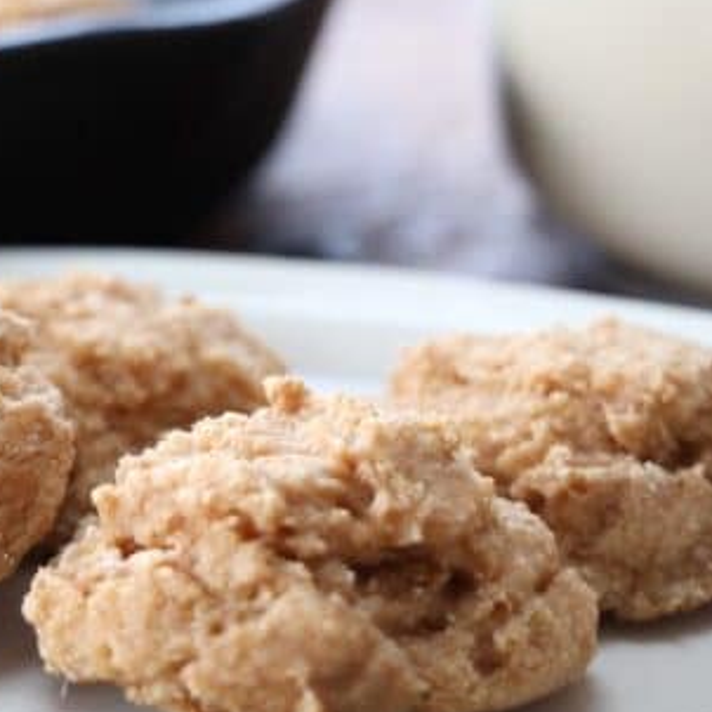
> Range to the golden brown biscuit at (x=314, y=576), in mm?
472
